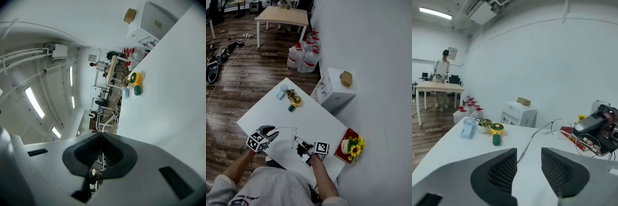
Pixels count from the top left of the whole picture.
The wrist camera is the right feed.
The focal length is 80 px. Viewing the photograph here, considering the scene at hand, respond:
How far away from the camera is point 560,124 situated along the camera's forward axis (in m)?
0.798

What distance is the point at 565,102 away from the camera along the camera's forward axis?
77.8 centimetres

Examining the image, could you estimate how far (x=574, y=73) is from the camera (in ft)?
2.327

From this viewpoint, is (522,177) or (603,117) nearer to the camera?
(603,117)

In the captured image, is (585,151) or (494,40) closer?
(585,151)

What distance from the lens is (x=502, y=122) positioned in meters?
0.960

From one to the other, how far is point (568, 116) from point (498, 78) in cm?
141.6

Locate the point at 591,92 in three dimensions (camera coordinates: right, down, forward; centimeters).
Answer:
(77.3, -11.9, 58.6)

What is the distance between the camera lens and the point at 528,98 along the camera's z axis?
111.5 centimetres

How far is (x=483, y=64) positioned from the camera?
215.7 centimetres

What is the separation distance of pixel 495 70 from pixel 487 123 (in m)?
1.557

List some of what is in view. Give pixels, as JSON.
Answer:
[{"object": "glasses", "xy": [532, 137]}]

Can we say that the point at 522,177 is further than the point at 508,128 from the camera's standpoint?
No

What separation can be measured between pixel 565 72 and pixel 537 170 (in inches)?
37.93

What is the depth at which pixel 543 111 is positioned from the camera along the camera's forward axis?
953 mm

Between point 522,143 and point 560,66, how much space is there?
931 mm

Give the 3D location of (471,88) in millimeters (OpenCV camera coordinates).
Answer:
(-1503, -501, 2655)

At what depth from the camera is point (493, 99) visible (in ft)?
5.590
